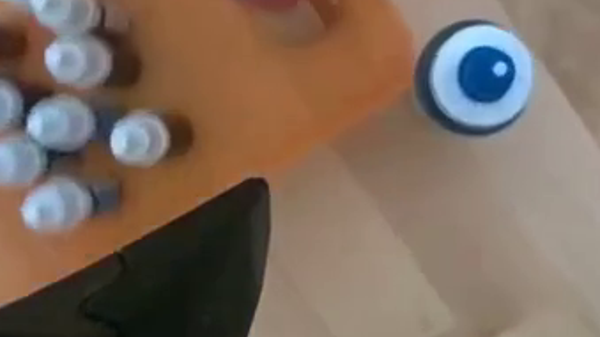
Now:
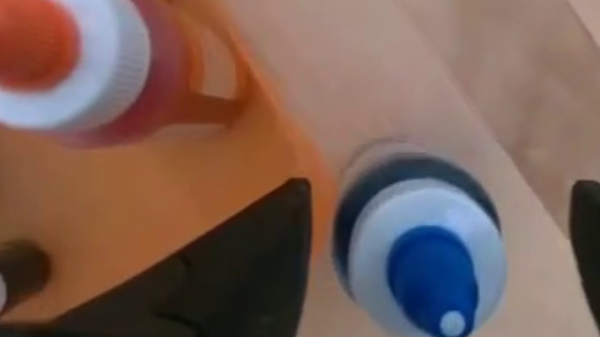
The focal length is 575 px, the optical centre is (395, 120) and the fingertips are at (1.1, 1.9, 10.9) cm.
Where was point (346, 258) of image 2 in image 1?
[427, 76]
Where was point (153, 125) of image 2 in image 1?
[292, 1]
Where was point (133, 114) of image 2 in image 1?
out of view
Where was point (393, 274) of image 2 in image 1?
[461, 72]
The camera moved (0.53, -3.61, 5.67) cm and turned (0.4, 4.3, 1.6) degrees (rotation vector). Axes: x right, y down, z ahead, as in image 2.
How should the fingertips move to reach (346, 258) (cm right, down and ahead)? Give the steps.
Same point in image 1: (427, 76)
Lens distortion: small
Corrected for the turn = (427, 76) rotated by (-0.4, -4.3, -1.6) degrees = (383, 80)
Disparity in y = 80 - 258 = -178 px
Pixels from centre = 80 - 120 = -40 px
Depth = (focal length × move down - pixels from centre × move ahead) / disparity = (575 × (-3.61) - (-40) × 5.67) / (-178) = (-2075.75 - (-226.8)) / (-178) = -1848.95 / (-178) = 10.4 cm
Right of the camera = (x - centre x) × depth / focal length = (346 - 395) × 10.4 / 575 = -0.9 cm
Down from the camera = (y - centre y) × depth / focal length = (258 - 120) × 10.4 / 575 = 2.5 cm
Offset = (right, down, depth) - fingertips = (-0.9, 2.5, 10.4) - (1.1, 1.9, 10.9) = (-2.0, 0.6, -0.5) cm
Between the fingers? yes
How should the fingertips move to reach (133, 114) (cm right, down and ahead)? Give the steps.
Same point in image 1: out of view, so can't triangulate
Estimated depth ≈ 10.2 cm
Right of the camera = (x - centre x) × depth / focal length = (133 - 395) × 10.2 / 575 = -4.6 cm
Down from the camera = (y - centre y) × depth / focal length = (114 - 120) × 10.2 / 575 = -0.1 cm
Offset = (right, down, depth) - fingertips = (-4.6, -0.1, 10.2) - (1.1, 1.9, 10.9) = (-5.7, -2.0, -0.7) cm
Between the fingers? no
